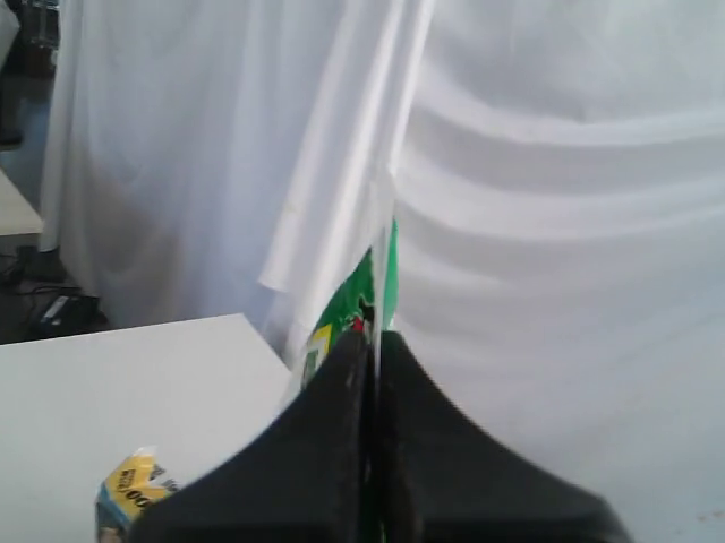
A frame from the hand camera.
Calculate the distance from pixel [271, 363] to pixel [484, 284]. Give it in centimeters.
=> 45.6 centimeters
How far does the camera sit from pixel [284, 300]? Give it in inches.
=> 45.2 inches
